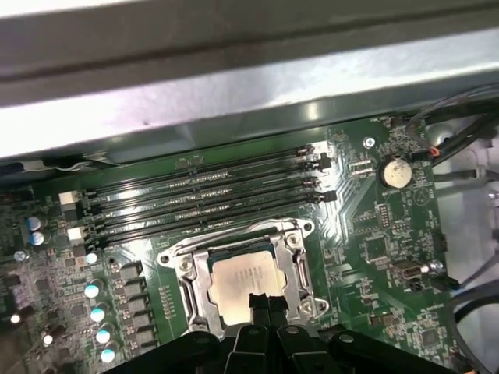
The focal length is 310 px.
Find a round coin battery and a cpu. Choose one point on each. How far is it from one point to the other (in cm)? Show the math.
Round coin battery: at (397, 172), depth ≈ 20.7 cm
Cpu: at (245, 284), depth ≈ 19.6 cm
Offset across the image ≈ 12.5 cm
Depth offset = 20.7 - 19.6 = 1.1 cm
Distance = √(offset across the image² + depth offset²) = √(12.5² + 1.1²) = 12.5 cm
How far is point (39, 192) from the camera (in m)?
0.19
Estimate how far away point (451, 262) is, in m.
0.24
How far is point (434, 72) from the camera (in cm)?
5.2
